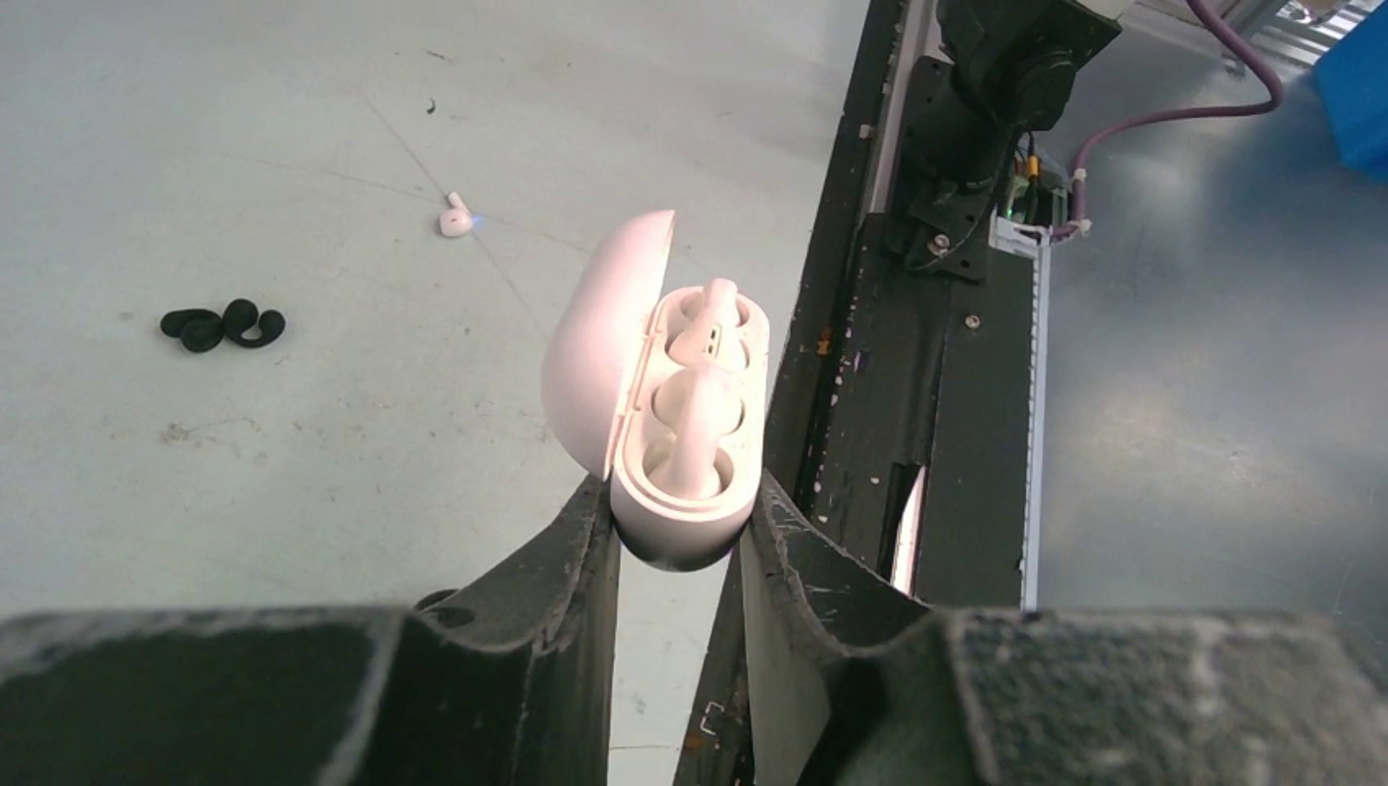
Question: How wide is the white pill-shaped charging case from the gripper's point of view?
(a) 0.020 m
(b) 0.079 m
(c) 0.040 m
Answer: (c) 0.040 m

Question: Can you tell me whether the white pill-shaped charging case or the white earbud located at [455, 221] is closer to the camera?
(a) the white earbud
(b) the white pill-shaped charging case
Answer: (b) the white pill-shaped charging case

